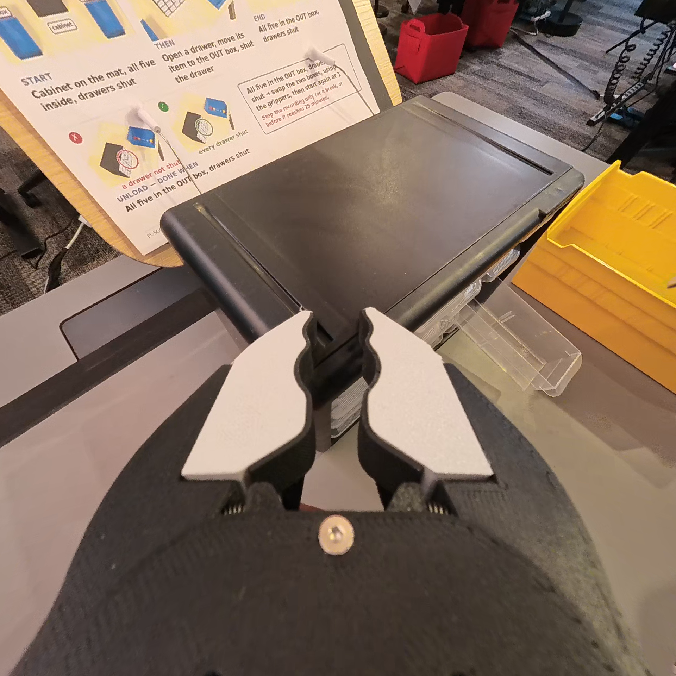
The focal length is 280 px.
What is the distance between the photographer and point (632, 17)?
3009 mm

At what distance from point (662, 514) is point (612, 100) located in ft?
8.090

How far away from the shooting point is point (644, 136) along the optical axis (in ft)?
4.122

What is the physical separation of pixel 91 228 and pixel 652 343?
1946mm

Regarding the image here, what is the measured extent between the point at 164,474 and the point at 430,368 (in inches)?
3.02

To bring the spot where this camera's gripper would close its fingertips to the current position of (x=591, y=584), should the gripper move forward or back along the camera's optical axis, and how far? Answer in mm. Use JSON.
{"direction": "back", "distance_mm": 96}

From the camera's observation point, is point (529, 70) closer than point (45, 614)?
No

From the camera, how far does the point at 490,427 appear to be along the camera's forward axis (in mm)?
73

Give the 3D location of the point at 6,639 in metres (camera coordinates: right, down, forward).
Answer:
(-0.283, 0.258, 0.242)

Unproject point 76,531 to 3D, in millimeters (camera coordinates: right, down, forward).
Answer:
(-257, 189, 278)

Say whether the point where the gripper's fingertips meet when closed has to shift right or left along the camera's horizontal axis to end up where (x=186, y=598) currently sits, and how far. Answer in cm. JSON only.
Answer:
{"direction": "left", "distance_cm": 2.3}

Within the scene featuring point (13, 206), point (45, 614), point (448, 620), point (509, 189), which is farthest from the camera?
point (13, 206)

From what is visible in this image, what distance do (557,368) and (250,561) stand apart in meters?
0.335

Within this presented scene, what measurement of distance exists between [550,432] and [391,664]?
1.271 feet

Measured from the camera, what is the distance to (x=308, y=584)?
0.043 metres

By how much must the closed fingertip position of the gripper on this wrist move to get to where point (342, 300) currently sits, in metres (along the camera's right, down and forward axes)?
(0.002, -0.009, 0.009)

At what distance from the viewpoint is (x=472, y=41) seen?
8.055ft

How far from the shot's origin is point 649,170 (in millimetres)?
1734

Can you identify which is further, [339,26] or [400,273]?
[339,26]

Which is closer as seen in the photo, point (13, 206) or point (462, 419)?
point (462, 419)

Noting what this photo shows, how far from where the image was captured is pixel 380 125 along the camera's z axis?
228mm

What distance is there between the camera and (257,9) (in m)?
0.237

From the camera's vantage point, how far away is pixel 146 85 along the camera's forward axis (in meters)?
0.206

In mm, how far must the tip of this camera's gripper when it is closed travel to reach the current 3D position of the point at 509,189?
161

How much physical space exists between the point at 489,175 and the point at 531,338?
0.579ft

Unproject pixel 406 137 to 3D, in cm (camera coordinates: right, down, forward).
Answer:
(5.4, -15.7, 22.2)

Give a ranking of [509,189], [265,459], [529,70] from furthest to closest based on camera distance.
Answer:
1. [529,70]
2. [509,189]
3. [265,459]
